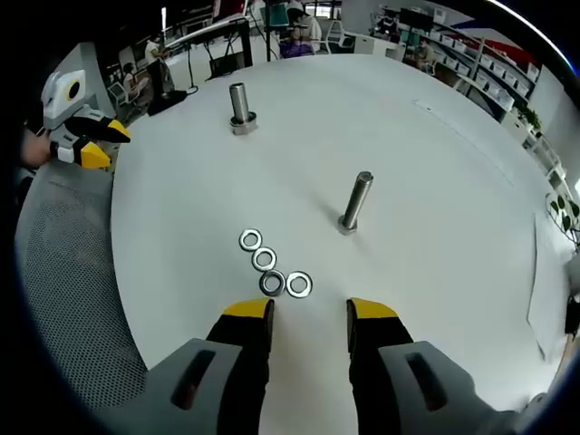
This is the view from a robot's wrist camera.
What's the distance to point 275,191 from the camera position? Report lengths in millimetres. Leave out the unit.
178
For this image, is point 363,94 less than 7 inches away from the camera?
No.
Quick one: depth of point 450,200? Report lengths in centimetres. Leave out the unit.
17.6
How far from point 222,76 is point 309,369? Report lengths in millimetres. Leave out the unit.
644
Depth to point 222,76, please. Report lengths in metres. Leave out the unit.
0.410
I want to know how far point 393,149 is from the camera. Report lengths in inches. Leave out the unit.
8.5
